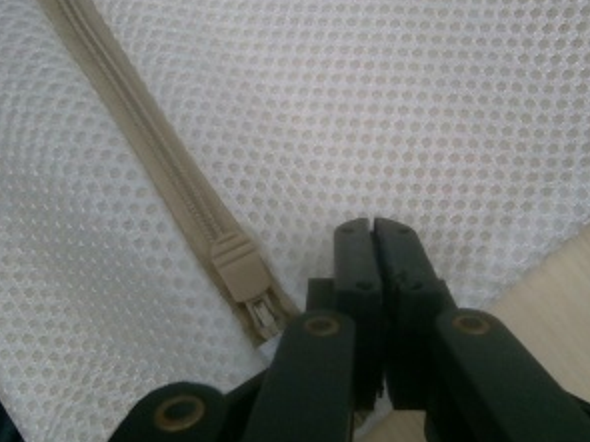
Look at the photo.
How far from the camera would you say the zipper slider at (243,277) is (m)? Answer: 0.098 m
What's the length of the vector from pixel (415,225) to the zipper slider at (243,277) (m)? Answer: 0.040 m
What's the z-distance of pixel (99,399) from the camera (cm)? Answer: 10.1 cm
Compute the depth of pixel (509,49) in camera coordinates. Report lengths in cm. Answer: 10.0 cm
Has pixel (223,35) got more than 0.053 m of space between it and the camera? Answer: yes
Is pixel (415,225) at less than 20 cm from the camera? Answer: yes
